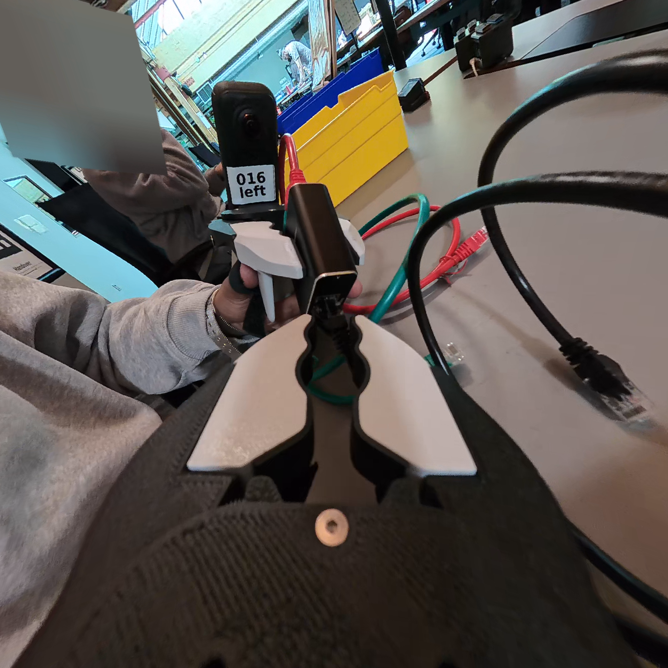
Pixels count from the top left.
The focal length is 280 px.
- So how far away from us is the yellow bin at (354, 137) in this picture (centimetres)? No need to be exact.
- approximately 42 centimetres
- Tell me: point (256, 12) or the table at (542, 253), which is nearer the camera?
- the table at (542, 253)
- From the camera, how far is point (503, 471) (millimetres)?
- approximately 64 millimetres
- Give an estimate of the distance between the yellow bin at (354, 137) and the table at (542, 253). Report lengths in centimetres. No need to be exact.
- approximately 35 centimetres
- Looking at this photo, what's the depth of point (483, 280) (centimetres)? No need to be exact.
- approximately 21 centimetres
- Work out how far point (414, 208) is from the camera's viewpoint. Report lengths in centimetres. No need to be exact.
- approximately 34 centimetres
